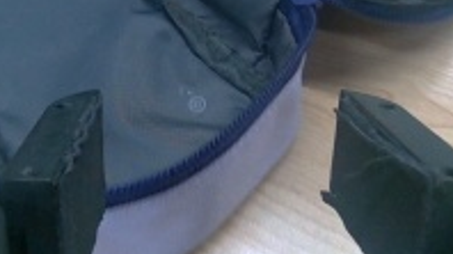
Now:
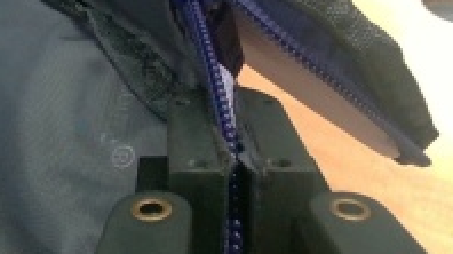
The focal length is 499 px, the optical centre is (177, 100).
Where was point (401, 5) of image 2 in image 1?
out of view
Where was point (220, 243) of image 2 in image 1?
on the gripper
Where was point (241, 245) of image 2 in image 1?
on the gripper
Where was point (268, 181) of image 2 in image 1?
on the gripper
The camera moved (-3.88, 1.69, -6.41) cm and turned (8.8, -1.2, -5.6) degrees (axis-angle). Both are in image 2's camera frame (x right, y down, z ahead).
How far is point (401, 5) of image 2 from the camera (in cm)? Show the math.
In image 1: out of view, so can't triangulate
Estimated depth ≈ 32.5 cm
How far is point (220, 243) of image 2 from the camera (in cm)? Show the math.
In image 1: it moves with the camera, so can't triangulate
Estimated depth ≈ 7.8 cm
